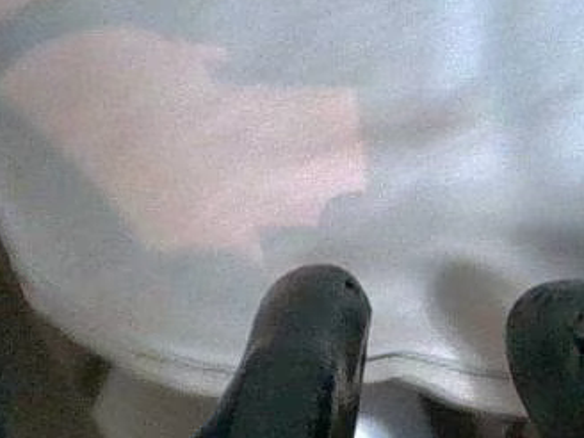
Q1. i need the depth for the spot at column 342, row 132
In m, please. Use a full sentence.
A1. The camera sees the spot at column 342, row 132 at a depth of 0.158 m.

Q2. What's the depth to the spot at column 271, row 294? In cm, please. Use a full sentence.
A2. From the lens, the spot at column 271, row 294 is about 9.5 cm away.

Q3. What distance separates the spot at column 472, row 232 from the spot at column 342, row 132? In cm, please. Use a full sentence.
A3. The actual distance between the spot at column 472, row 232 and the spot at column 342, row 132 is close to 3.6 cm.

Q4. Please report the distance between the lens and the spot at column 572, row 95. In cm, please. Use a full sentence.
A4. From where the picture was taken, the spot at column 572, row 95 is about 12.7 cm away.

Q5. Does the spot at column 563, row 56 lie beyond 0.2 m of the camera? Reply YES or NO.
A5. NO

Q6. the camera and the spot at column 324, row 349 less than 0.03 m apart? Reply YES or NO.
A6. NO

